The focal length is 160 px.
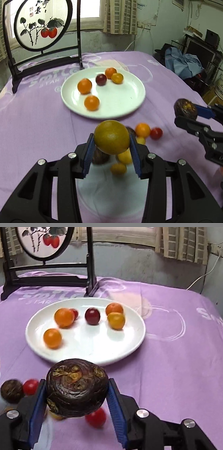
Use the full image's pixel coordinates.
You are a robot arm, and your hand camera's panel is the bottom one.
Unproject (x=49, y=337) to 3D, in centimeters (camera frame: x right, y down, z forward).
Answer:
(-11.6, -0.3, 29.2)

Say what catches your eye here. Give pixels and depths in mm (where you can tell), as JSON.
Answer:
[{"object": "plate", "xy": [120, 349]}, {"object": "dark brown wrinkled fruit", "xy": [77, 387], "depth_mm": 99}, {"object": "purple tablecloth", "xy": [186, 381], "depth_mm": 259}]

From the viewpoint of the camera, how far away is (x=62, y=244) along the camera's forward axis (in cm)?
41.1

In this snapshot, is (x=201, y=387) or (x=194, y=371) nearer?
(x=201, y=387)

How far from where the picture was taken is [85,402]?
0.097 metres

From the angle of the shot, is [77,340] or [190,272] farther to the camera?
[190,272]

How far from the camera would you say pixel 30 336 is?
11.85 inches

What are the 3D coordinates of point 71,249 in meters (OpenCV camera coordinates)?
(-0.255, -0.639, 1.016)

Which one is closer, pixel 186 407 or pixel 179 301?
pixel 186 407

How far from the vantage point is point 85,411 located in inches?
3.89

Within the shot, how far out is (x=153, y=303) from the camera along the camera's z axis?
1.536 ft

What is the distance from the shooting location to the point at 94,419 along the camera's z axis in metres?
0.187

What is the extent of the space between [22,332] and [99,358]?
0.205 meters

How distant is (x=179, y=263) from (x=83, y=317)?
2.941 ft

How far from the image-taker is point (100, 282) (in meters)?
0.608

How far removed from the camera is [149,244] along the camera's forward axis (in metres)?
0.917

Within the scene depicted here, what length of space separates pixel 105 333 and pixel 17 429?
0.303 m

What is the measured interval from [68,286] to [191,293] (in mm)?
462
